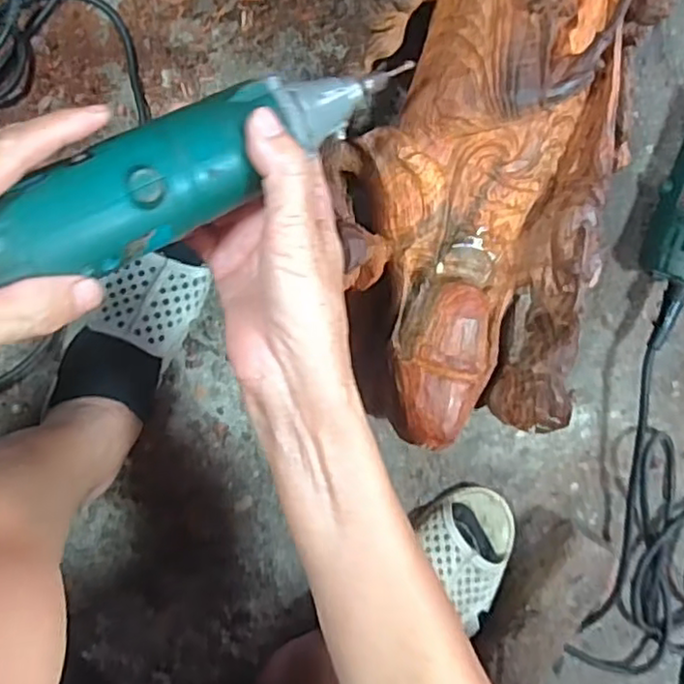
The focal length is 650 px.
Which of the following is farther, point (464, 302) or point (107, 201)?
point (464, 302)

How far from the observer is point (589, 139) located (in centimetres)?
38.7

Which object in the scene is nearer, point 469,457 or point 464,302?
point 464,302

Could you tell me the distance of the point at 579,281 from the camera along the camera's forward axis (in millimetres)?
389

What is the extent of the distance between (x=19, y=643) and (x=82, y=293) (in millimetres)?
119

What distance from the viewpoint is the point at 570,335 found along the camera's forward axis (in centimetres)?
44.1

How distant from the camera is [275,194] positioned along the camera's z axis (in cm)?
27.3

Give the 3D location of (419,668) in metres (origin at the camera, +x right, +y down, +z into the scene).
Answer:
(0.034, 0.148, 0.339)

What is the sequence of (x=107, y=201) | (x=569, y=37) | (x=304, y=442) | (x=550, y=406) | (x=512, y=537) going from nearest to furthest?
(x=107, y=201) < (x=304, y=442) < (x=569, y=37) < (x=550, y=406) < (x=512, y=537)

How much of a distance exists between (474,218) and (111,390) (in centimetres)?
28.9

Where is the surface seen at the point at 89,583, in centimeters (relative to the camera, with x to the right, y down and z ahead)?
(-21.6, 20.0, 57.8)

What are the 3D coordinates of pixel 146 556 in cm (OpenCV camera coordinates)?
(-16.9, 17.8, 58.1)

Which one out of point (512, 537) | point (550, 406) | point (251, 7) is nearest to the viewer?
point (550, 406)

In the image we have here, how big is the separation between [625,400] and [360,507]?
1.196 ft

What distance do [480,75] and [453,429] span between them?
203 millimetres

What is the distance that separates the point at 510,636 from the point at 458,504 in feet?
0.338

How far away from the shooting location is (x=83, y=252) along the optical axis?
25.1cm

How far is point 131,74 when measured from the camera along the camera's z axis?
1.578 ft

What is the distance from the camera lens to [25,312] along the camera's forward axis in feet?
0.772

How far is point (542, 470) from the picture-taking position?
2.019ft

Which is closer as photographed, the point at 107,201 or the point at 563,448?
the point at 107,201

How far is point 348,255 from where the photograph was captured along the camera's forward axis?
0.380 metres

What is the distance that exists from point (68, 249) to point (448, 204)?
23.1 cm
